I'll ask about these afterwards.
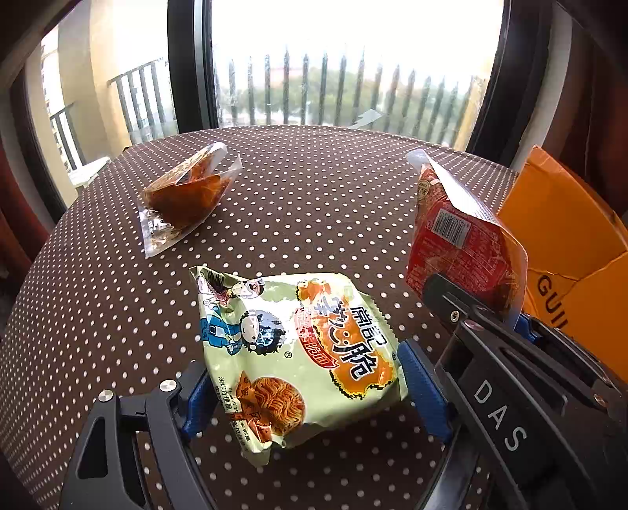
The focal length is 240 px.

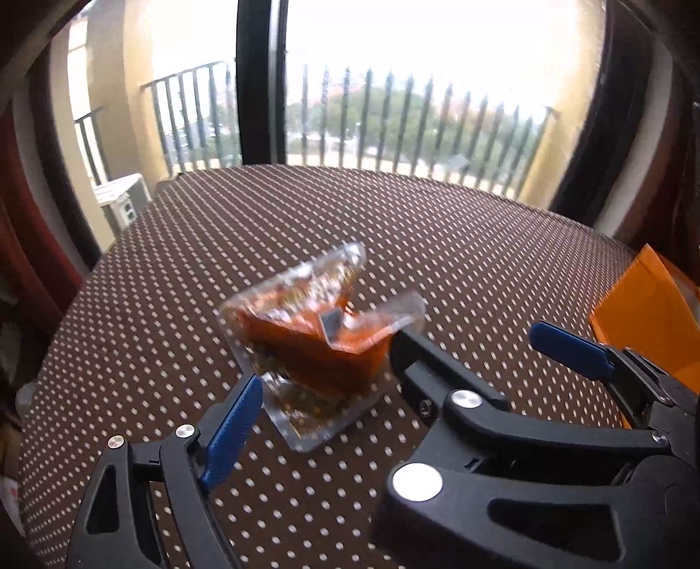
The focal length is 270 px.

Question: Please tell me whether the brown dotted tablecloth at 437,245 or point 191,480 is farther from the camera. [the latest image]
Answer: The brown dotted tablecloth at 437,245 is the more distant one.

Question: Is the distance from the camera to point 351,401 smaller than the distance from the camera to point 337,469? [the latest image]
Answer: No

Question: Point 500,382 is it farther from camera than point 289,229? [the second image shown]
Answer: No

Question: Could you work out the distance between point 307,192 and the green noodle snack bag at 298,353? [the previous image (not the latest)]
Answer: About 166 mm, straight-line.

